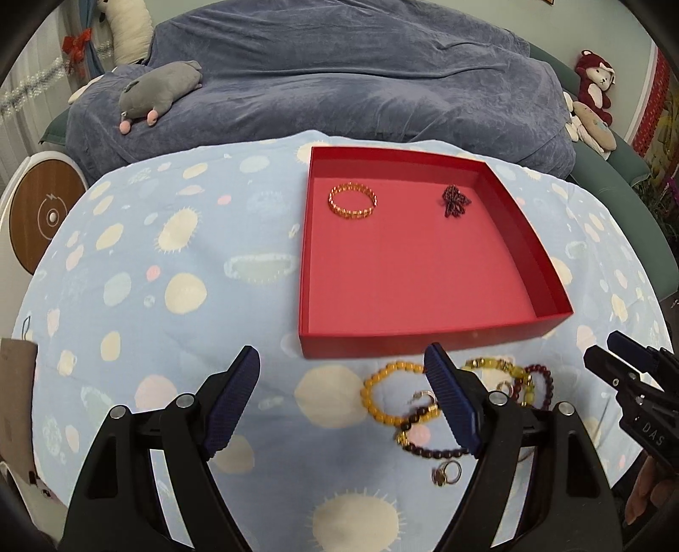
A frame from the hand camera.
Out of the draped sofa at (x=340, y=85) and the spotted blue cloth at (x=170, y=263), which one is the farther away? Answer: the draped sofa
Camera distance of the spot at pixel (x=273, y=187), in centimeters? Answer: 31.7 centimeters
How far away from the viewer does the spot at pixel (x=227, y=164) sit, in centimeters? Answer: 35.1 centimeters
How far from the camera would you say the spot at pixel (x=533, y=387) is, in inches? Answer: 6.8 inches
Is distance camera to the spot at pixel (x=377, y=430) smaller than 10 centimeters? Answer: no
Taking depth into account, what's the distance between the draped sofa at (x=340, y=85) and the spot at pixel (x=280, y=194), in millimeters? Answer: 710 millimeters
